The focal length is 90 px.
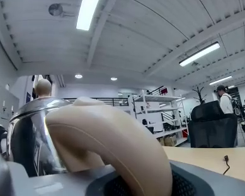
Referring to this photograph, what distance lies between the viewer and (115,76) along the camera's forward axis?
2218 mm

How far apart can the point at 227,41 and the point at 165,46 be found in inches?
51.93

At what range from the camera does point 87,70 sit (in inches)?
76.30

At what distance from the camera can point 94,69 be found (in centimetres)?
199.1

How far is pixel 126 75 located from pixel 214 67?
244.3 centimetres

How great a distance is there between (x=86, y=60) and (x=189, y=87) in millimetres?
3362

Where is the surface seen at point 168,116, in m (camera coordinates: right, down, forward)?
(2.052, 0.828, 3.905)

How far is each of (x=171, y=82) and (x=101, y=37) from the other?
7.877 feet

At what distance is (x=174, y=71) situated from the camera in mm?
2408

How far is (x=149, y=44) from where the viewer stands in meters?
1.562

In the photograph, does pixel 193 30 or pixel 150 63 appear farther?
pixel 150 63

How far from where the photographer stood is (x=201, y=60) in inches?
71.97

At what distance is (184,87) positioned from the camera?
2983mm

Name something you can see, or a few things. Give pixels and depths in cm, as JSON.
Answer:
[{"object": "beige handle", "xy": [117, 145], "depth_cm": 5.7}]

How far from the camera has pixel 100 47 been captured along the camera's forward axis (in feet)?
5.267

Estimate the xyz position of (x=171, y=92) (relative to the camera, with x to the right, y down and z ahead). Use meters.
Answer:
(1.513, -0.204, 2.787)

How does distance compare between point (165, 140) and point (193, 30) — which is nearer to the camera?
point (193, 30)

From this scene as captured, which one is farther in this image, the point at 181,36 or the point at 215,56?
the point at 215,56
